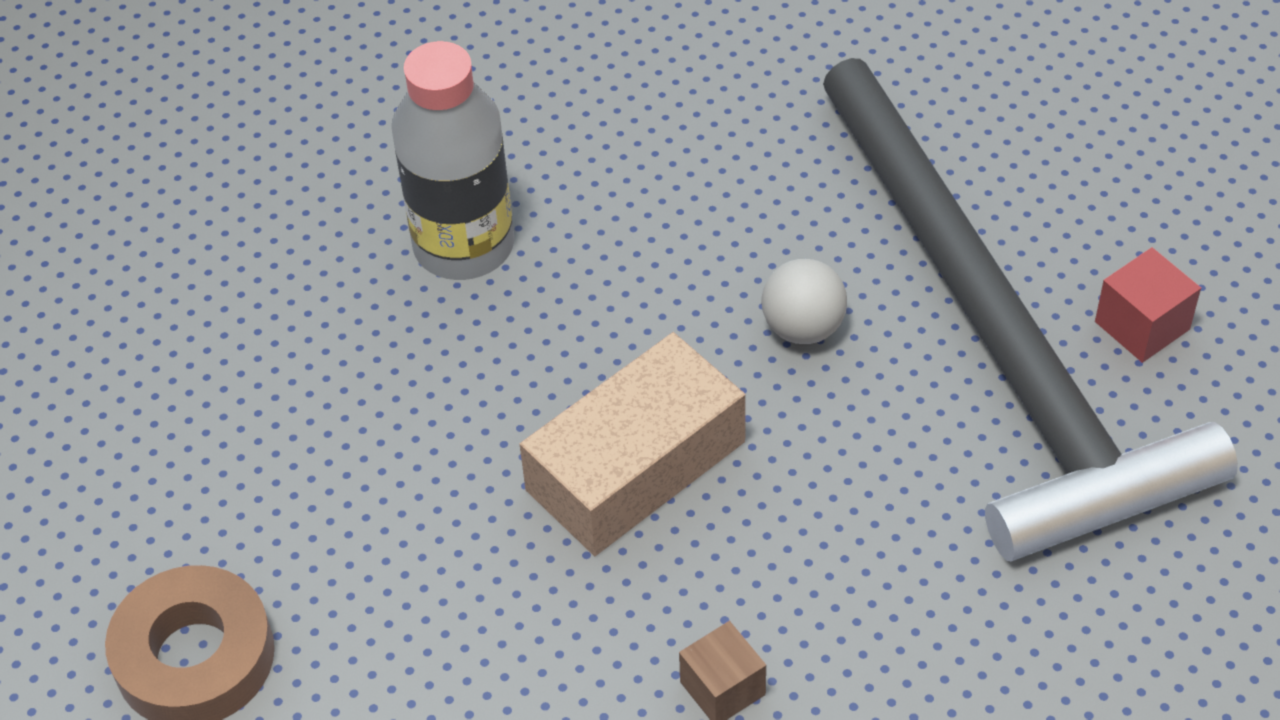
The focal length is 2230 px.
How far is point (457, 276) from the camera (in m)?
1.08
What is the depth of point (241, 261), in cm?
109.0
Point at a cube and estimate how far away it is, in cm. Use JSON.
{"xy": [722, 673], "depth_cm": 91.5}
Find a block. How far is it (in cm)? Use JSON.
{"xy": [1147, 304], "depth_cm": 101.6}
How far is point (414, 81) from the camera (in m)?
0.99
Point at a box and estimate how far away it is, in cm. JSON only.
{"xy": [633, 443], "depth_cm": 97.0}
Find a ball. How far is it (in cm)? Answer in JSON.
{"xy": [804, 301], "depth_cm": 101.8}
